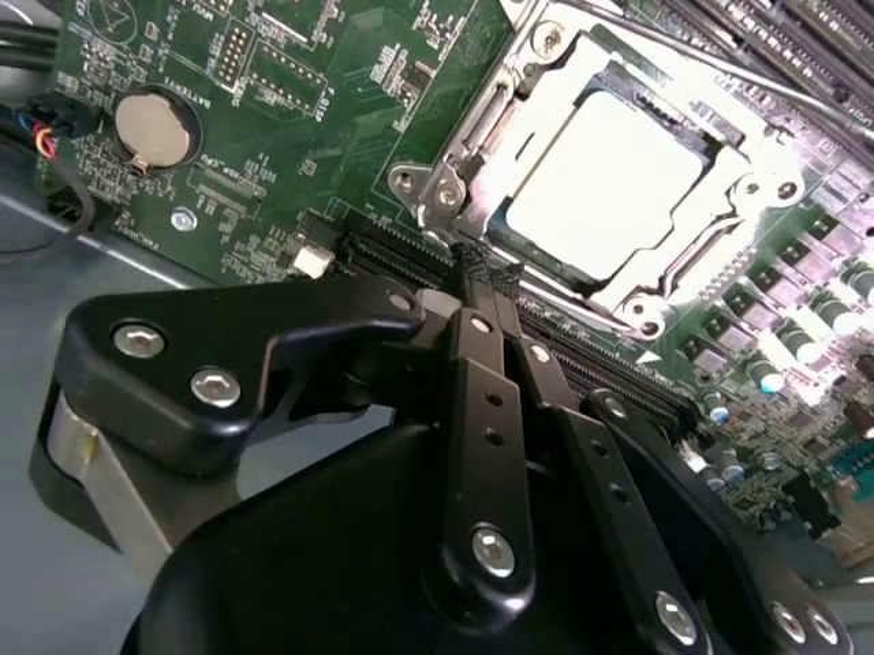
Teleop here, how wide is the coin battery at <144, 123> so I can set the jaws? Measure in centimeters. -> 2.3 cm.
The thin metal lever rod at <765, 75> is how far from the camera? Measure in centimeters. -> 13.6 cm.
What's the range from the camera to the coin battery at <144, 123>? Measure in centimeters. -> 14.5 cm.
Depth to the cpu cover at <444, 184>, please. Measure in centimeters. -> 15.0 cm.
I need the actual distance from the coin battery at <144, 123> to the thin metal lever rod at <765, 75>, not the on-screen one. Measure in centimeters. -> 16.3 cm.
